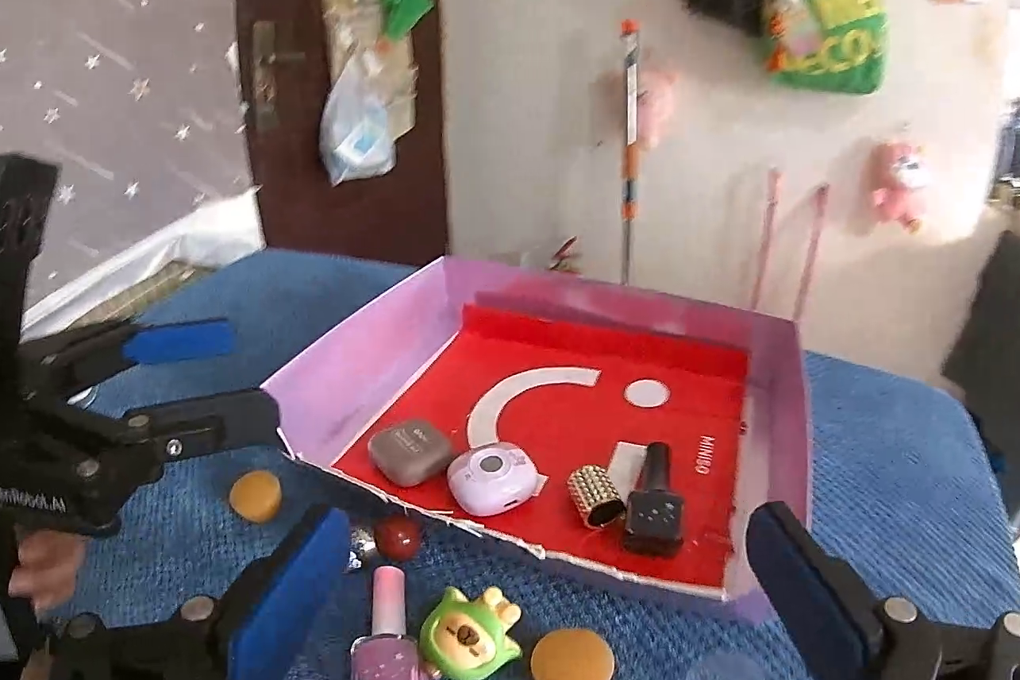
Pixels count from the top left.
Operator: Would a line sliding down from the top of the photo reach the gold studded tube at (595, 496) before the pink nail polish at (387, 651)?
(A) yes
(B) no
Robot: (A) yes
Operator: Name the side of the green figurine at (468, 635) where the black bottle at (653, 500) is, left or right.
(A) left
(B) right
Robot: (B) right
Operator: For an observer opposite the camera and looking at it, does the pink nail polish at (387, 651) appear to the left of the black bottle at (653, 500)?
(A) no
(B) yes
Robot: (A) no
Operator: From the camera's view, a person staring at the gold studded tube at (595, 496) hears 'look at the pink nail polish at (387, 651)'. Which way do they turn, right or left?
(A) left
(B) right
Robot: (A) left
